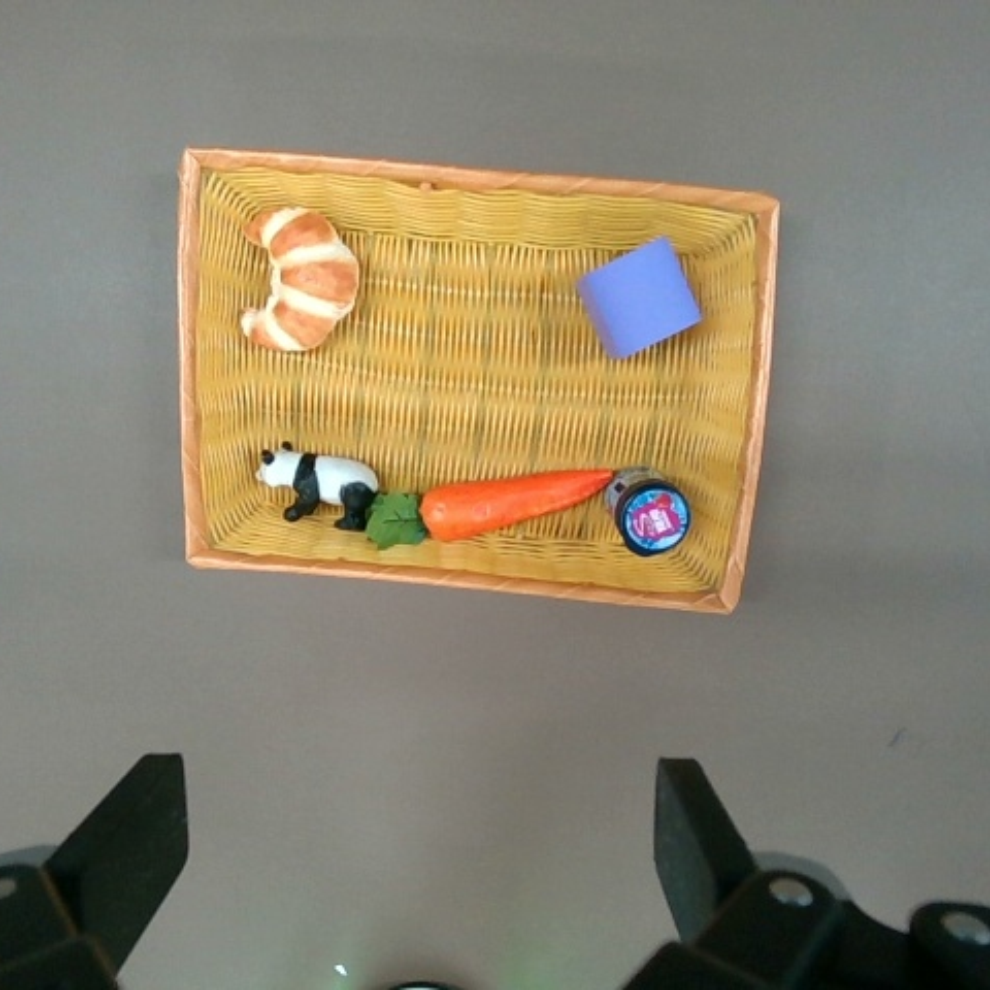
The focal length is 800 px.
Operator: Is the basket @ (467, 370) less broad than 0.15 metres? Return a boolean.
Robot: False
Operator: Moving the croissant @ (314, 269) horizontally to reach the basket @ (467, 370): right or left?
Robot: Right
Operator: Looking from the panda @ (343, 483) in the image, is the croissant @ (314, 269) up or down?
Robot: Up
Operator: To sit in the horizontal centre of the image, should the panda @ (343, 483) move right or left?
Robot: Right
